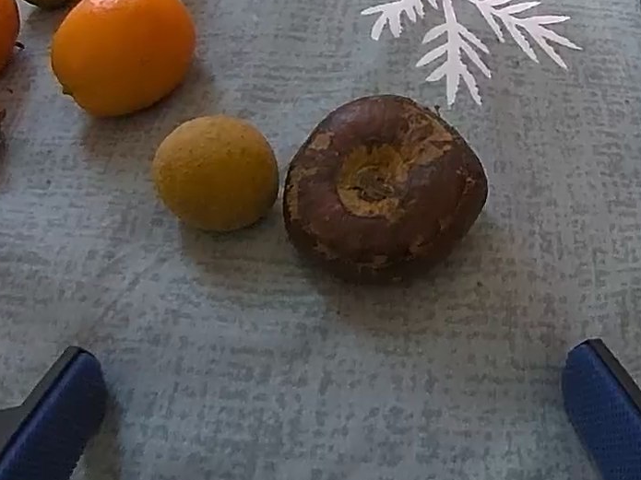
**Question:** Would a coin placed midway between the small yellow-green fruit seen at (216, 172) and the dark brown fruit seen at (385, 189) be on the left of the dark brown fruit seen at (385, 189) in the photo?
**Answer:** yes

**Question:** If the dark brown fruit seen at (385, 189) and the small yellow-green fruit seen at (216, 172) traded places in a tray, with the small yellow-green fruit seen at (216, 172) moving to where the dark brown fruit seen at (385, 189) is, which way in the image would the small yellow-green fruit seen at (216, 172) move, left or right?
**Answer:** right

